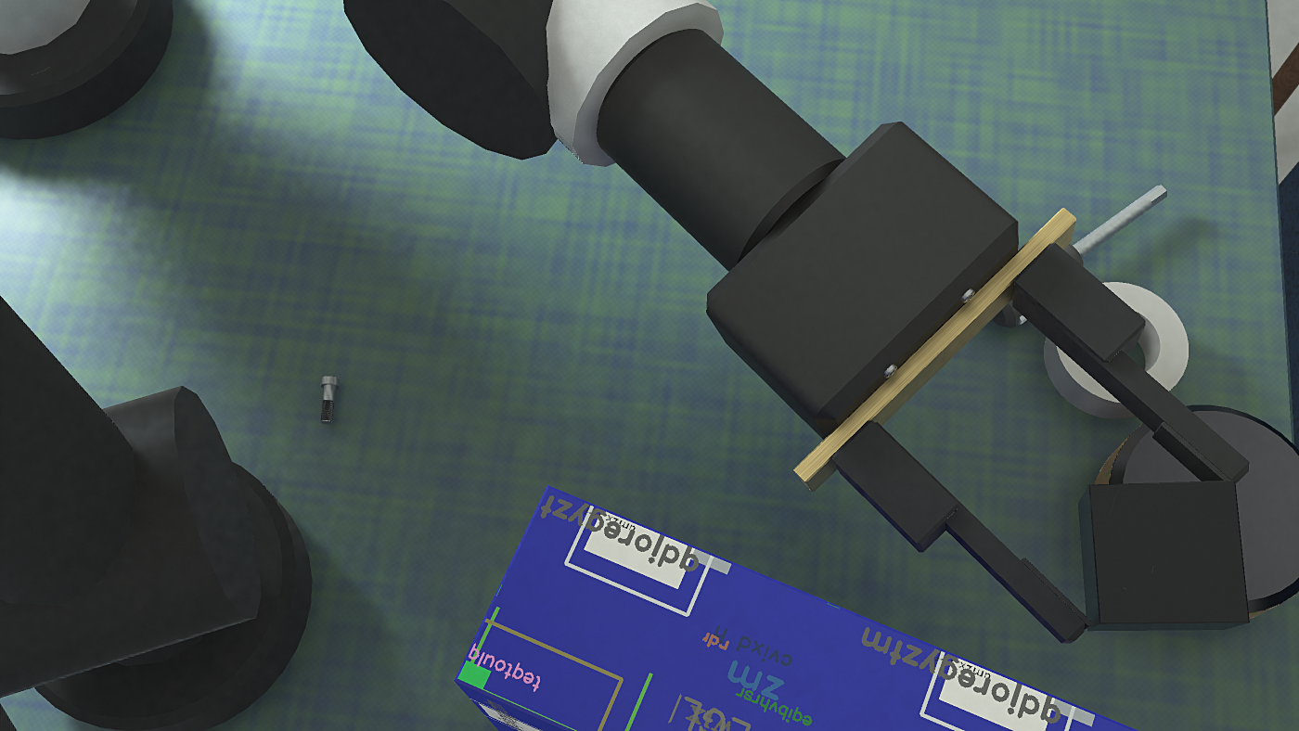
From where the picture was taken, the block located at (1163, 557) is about sixteen inches away.
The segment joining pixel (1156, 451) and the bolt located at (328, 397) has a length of thirteen inches.
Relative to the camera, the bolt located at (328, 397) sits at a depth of twenty-three inches.
